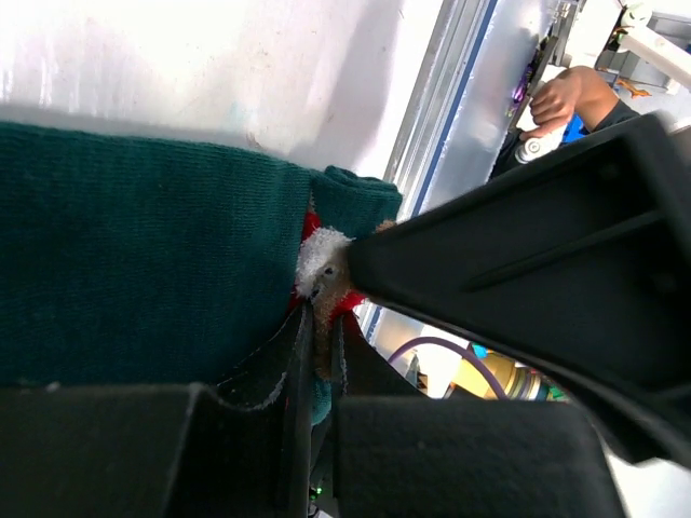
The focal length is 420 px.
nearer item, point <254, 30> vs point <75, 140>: point <75, 140>
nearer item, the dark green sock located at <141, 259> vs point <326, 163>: dark green sock located at <141, 259>
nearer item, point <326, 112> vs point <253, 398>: point <253, 398>
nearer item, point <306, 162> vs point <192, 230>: point <192, 230>
